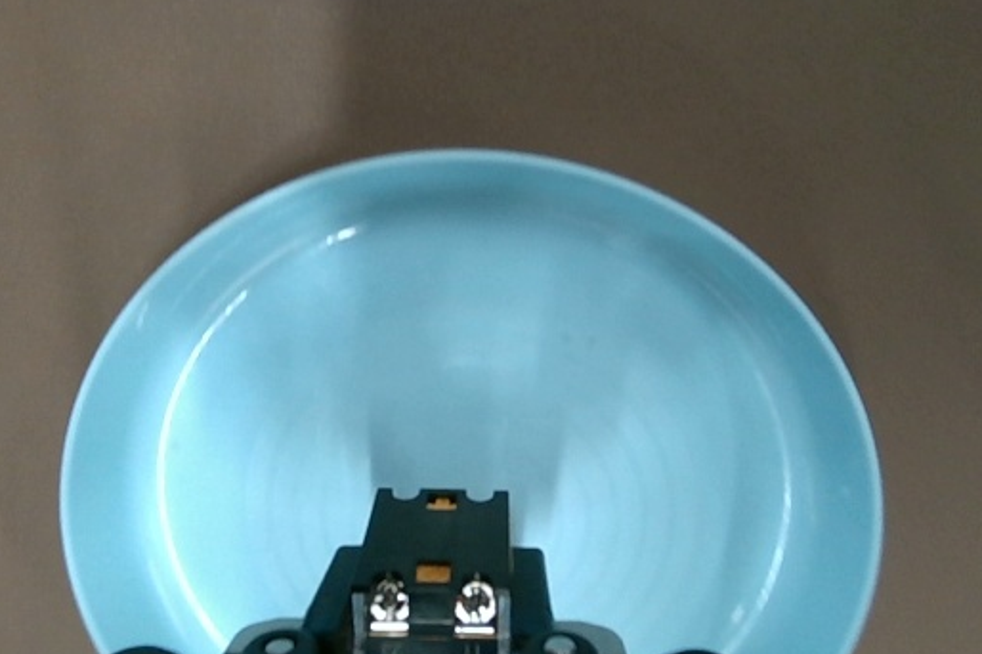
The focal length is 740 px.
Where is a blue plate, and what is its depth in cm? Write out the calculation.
Pixel: (484, 322)
Endpoints: (82, 392), (871, 446)
Apparent span = √((871 - 82)² + (446 - 392)²) = 791 px
Physical span ≈ 16.9 cm
Depth = focal length · physical span / apparent span = 740 · 16.9 / 791 = 15.8 cm
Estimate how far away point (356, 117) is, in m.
0.16
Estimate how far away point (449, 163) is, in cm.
14.3
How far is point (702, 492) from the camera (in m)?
0.17
